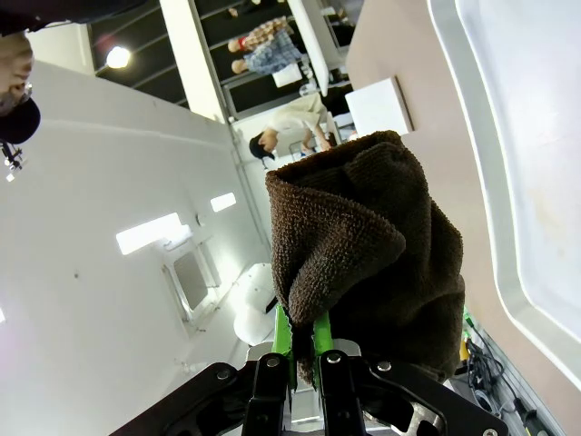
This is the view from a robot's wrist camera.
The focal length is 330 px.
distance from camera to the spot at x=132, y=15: 4.86 m
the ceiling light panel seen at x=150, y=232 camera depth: 2.82 m
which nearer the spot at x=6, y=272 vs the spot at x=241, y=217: the spot at x=6, y=272
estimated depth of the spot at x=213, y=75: 5.28 m
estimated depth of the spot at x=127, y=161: 2.75 m
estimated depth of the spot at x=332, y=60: 1.71 m
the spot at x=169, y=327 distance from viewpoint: 2.63 m
